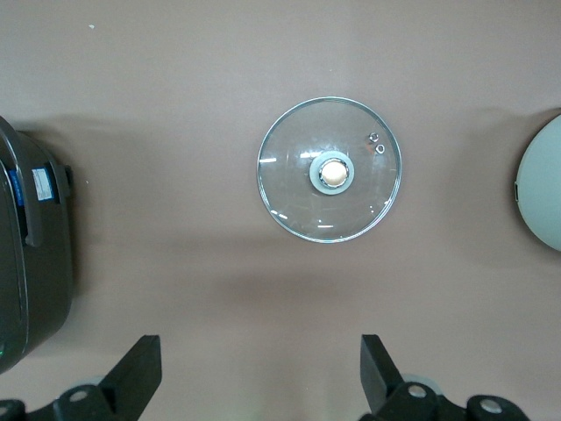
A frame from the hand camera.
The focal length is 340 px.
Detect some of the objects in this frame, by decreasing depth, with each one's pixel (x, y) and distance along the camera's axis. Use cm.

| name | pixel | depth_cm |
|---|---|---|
| glass pot lid | [329, 170] | 50.3 |
| black rice cooker | [36, 281] | 46.1 |

